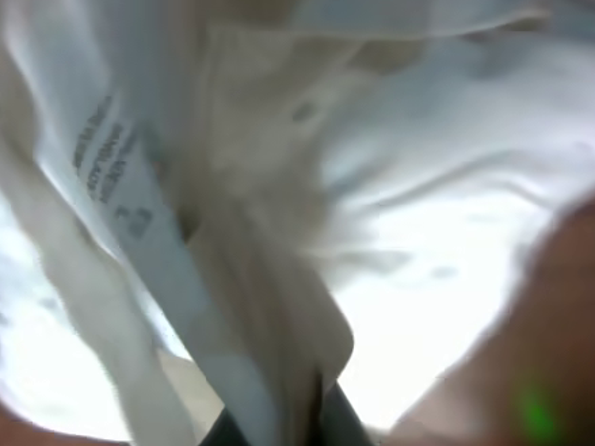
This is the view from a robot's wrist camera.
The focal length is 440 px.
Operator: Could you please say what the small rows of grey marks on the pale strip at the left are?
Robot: They are lines of printed text.
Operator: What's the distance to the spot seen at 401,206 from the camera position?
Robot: approx. 14.8 centimeters
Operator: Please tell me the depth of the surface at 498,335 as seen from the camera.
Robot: approx. 17.5 centimeters
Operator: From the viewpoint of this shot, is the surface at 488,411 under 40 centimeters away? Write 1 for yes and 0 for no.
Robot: 1
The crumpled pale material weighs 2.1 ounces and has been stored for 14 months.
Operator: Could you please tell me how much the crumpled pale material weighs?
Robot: 2.1 ounces
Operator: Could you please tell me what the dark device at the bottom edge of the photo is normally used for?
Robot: It is normally used for gripping and holding objects.
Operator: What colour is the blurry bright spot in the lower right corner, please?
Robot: Bright green
